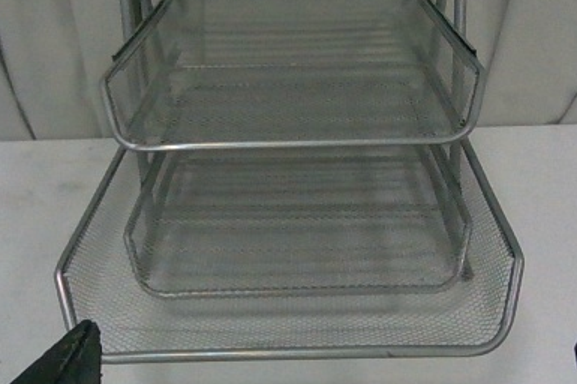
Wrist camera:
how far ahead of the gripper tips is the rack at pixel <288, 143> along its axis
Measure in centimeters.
27.3 cm.
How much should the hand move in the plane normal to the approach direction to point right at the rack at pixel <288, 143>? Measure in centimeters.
Right by 0.1 cm; down by 9.8 cm.
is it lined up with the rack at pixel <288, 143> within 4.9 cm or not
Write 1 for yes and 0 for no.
0
